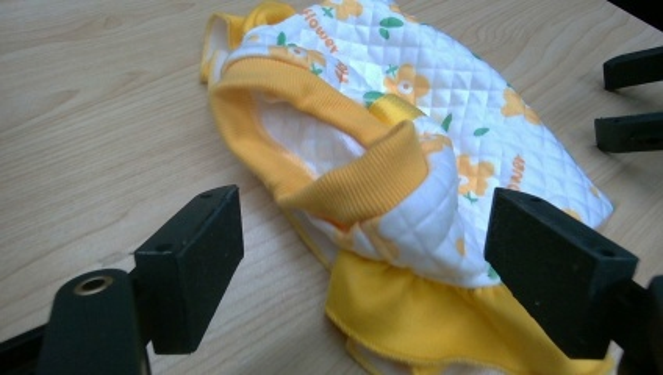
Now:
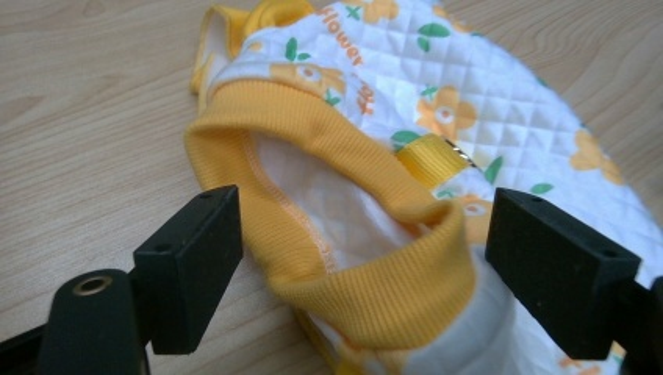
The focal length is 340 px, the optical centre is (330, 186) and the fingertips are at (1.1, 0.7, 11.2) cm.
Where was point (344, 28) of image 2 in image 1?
[322, 24]
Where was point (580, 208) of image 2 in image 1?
[510, 143]
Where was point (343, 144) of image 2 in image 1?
[327, 100]
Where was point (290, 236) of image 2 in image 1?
[290, 171]
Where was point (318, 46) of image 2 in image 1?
[302, 38]
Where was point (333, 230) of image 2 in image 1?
[323, 168]
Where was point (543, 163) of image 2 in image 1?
[481, 114]
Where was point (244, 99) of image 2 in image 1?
[251, 69]
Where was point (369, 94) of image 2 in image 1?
[344, 68]
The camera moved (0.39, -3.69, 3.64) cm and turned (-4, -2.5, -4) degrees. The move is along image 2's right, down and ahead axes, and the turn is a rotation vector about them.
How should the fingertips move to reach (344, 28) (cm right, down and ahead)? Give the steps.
Match in image 1: (322, 24)
Lens distortion: small
Corrected for the turn = (322, 24) rotated by (4, 2.5, 4) degrees = (349, -6)
Disparity in y = -6 - 28 = -34 px
Pixels from centre = -6 - 186 = -192 px
Depth = (focal length * move down - pixels from centre * move ahead) / disparity = (340 * (-3.69) - (-192) * 3.64) / (-34) = (-1254.6 - (-698.88)) / (-34) = -555.72 / (-34) = 16.3 cm
Right of the camera = (x - centre x) * depth / focal length = (344 - 330) * 16.3 / 340 = 0.7 cm
Down from the camera = (y - centre y) * depth / focal length = (28 - 186) * 16.3 / 340 = -7.6 cm
Offset = (right, down, depth) - fingertips = (0.7, -7.6, 16.3) - (1.1, 0.7, 11.2) = (-0.4, -8.3, 5.1) cm
Would the fingertips close on that exact spot? no
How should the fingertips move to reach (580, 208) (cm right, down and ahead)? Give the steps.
Match in image 1: (510, 143)
Lens distortion: small
Corrected for the turn = (510, 143) rotated by (4, 2.5, 4) degrees = (535, 131)
Disparity in y = 131 - 208 = -77 px
Pixels from centre = 131 - 186 = -55 px
Depth = (focal length * move down - pixels from centre * move ahead) / disparity = (340 * (-3.69) - (-55) * 3.64) / (-77) = (-1254.6 - (-200.2)) / (-77) = -1054.4 / (-77) = 13.7 cm
Right of the camera: about 10.3 cm
Down from the camera: about 0.9 cm
Offset = (right, down, depth) - fingertips = (10.3, 0.9, 13.7) - (1.1, 0.7, 11.2) = (9.2, 0.2, 2.5) cm
Would the fingertips close on that exact spot? no
